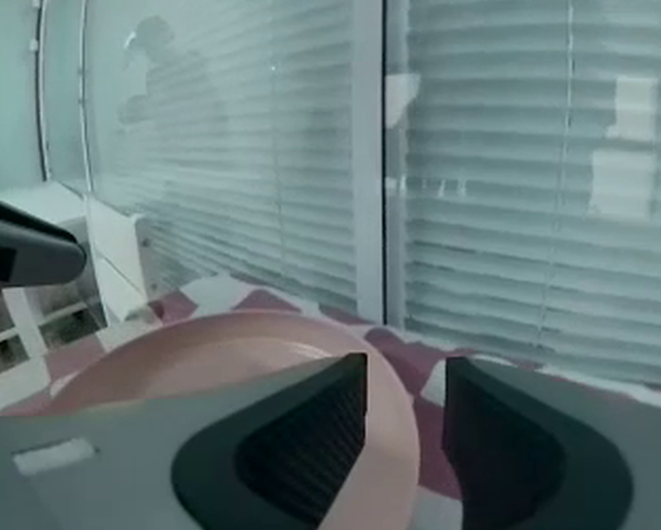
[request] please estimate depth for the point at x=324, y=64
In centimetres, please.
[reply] 29.4 centimetres from the camera.
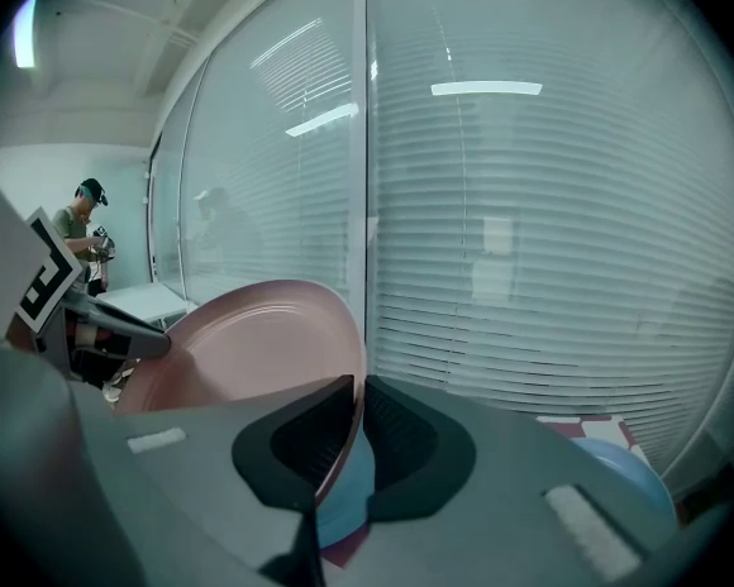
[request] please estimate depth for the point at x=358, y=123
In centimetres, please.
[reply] 26.4 centimetres from the camera.
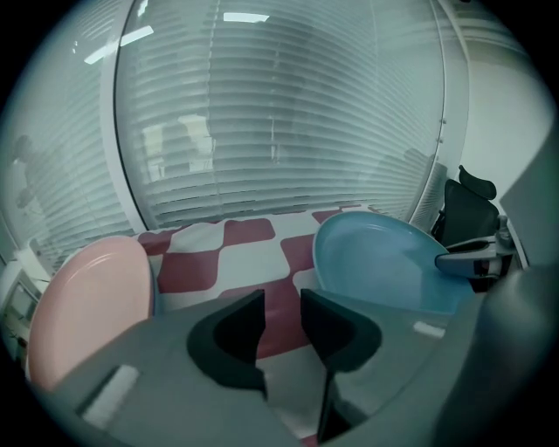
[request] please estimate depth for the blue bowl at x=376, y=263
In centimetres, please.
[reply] 15.7 centimetres from the camera.
